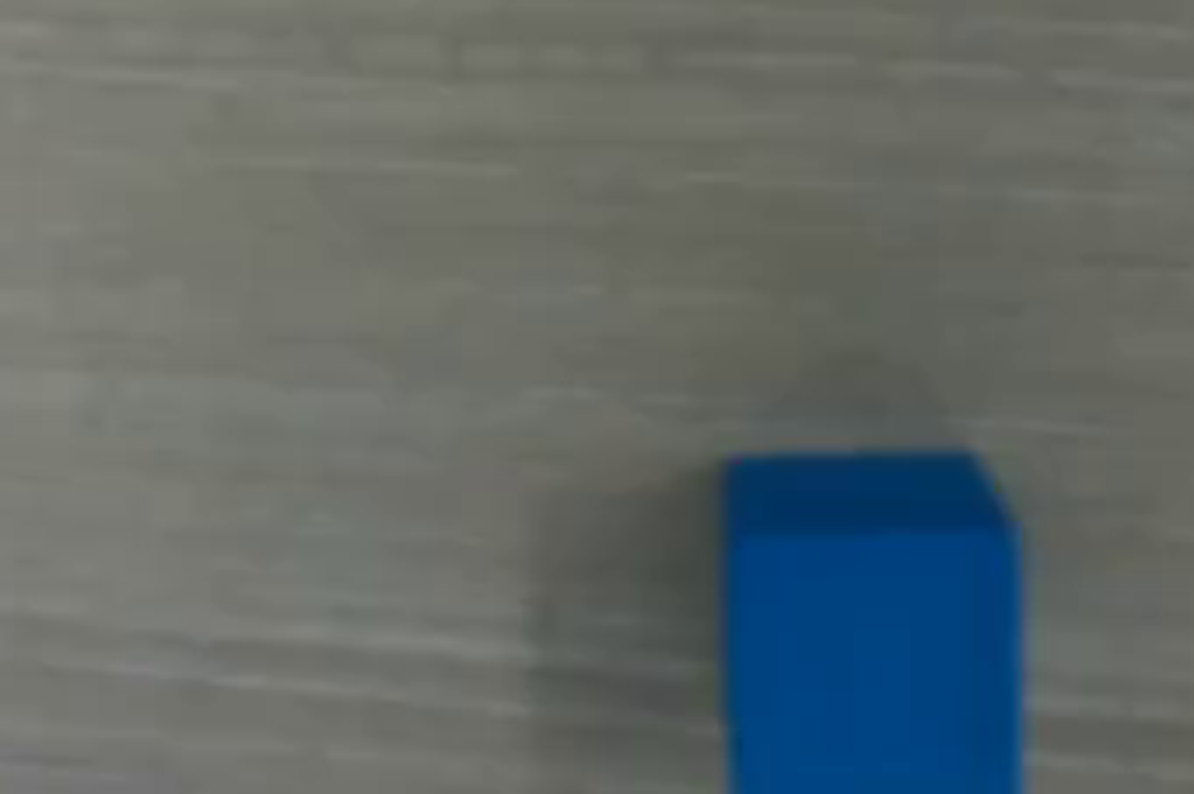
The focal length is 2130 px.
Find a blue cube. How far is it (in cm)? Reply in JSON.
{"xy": [873, 648], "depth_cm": 18.3}
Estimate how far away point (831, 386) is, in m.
0.205
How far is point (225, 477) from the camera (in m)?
0.209
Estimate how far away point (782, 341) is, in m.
0.205
